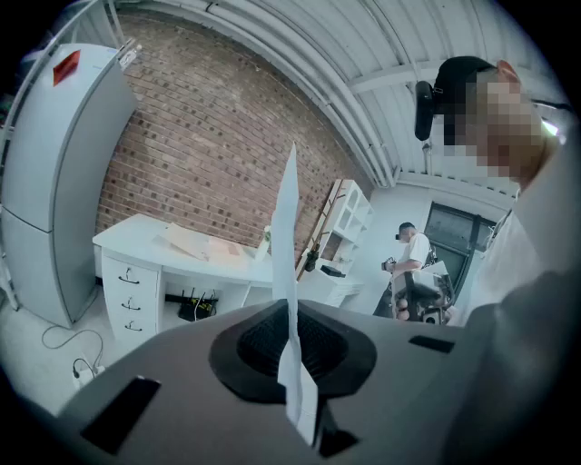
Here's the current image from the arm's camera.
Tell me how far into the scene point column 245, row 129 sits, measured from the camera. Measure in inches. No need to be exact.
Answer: I'd say 39 inches.
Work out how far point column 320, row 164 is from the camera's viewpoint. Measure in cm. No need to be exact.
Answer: About 157 centimetres from the camera.
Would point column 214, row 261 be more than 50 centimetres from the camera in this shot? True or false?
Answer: True
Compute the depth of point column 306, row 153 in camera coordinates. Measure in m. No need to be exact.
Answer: 1.41 metres.
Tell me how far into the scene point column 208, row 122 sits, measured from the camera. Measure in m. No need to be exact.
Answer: Depth: 0.82 metres.
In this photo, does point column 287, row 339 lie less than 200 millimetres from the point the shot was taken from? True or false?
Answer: True
